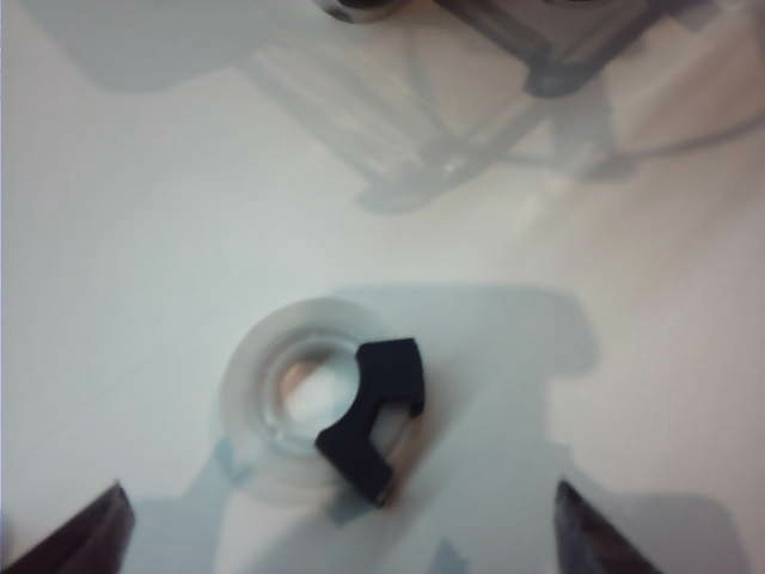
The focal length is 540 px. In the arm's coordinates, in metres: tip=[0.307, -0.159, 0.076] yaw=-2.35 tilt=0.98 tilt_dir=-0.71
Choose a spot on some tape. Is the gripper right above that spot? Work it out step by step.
Tape: pixel (313, 407)
Where the gripper would land: (371, 524)
Error right in the image ~ -0.016 m
Error up in the image ~ 0.029 m
Image right, in the arm's axes = (cos(yaw), sin(yaw)) = (cos(-2.35), sin(-2.35)) = (-0.703, -0.711)
Image up, in the arm's axes = (-sin(yaw), cos(yaw)) = (0.711, -0.703)
Move = error right * image right + error up * image up = -0.016 * (-0.703, -0.711) + 0.029 * (0.711, -0.703) = (0.032, -0.009) m
Target = tip + move = (0.307, -0.159) + (0.032, -0.009) = (0.339, -0.168) m
Length of the move = sqrt(0.032**2 + (-0.009)**2) = 0.033 m
Lined up (within 0.02 m)? 0.033 >= 0.02, so no
